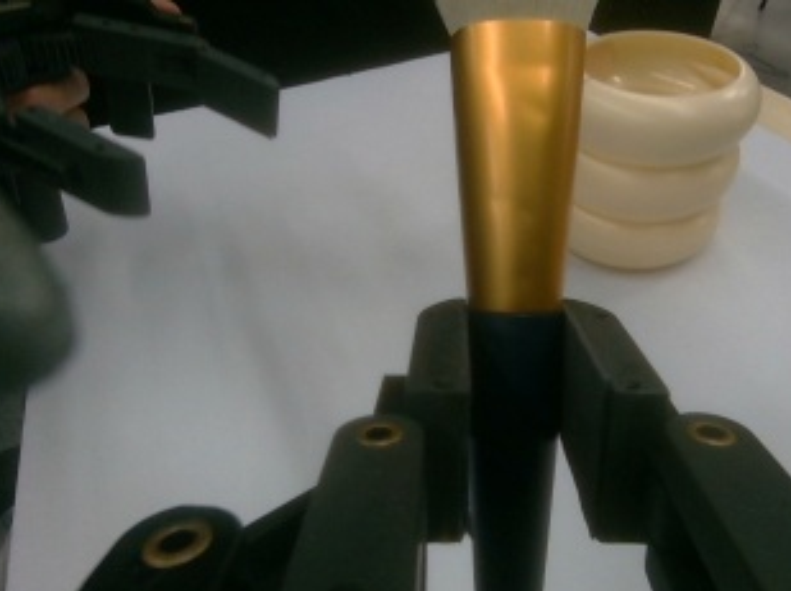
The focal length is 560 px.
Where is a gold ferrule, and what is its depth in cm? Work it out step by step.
Pixel: (518, 57)
Edges: (459, 166), (572, 166)
Span in pixels = 572 - 459 = 113 px
Actual span ≈ 1.6 cm
Depth = focal length × actual span / span in pixels = 560 × 1.6 / 113 = 7.9 cm
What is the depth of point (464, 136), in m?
0.079
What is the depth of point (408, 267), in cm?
32.1
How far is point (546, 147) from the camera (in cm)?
7.7
